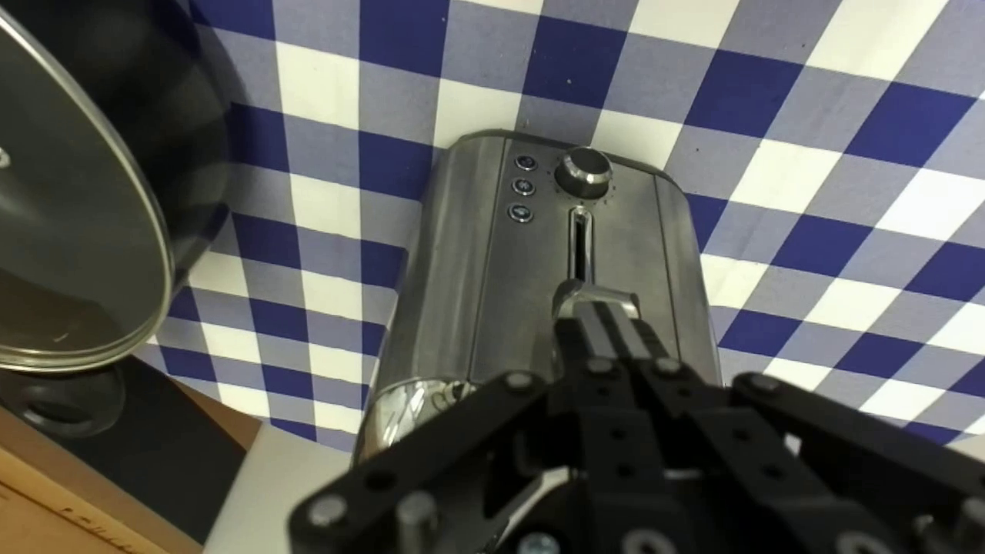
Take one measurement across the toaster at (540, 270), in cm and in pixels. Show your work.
Real size ≈ 14.9 cm
Opposite edges: (396, 301), (695, 237)
Size in pixels = √((695 − 396)² + (301 − 237)²) = 306 px
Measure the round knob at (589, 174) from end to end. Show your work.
Real size ≈ 2.5 cm
Opposite edges: (561, 161), (608, 184)
Size in pixels = √((608 − 561)² + (184 − 161)²) = 52 px
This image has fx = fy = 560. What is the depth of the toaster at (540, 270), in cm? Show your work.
Depth = focal length × real size ÷ size in pixels = 560 × 14.9 ÷ 306 = 27.3 cm
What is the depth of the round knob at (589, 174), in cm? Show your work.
Depth = focal length × real size ÷ size in pixels = 560 × 2.5 ÷ 52 = 26.9 cm
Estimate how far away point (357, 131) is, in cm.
32.7
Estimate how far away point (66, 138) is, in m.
0.21
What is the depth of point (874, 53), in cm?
27.0
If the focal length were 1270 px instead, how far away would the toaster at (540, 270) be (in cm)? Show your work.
Depth = focal length × real size ÷ size in pixels = 1270 × 14.9 ÷ 306 = 61.8 cm
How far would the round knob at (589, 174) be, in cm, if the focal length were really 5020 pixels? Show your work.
Depth = focal length × real size ÷ size in pixels = 5020 × 2.5 ÷ 52 = 241.3 cm
